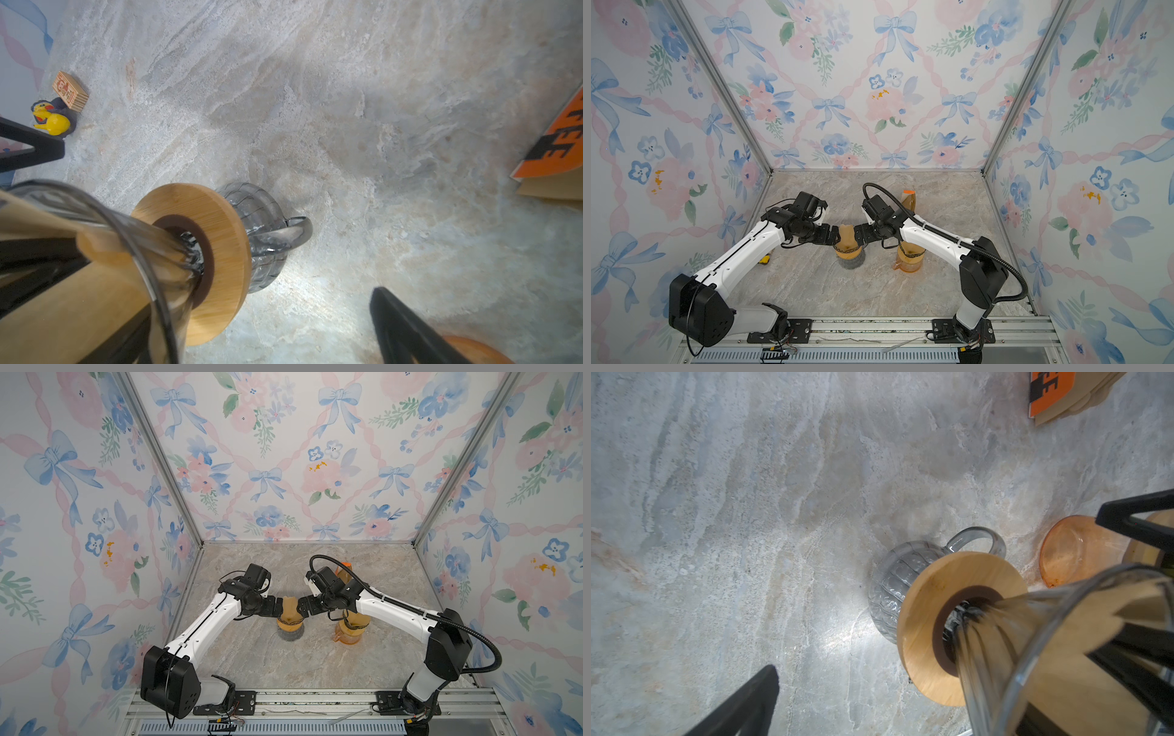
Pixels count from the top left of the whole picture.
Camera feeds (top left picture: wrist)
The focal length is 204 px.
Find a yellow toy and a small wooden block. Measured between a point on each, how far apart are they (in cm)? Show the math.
Yellow toy: at (52, 118), depth ≈ 30.8 cm
Small wooden block: at (70, 91), depth ≈ 31.5 cm
Offset in the image plane ≈ 4.7 cm
Depth offset = 31.5 - 30.8 = 0.7 cm
Distance = √(offset in the image plane² + depth offset²) = √(4.7² + 0.7²) = 4.8 cm
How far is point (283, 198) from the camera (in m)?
0.227
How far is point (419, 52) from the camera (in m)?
0.191
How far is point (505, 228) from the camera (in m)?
0.170
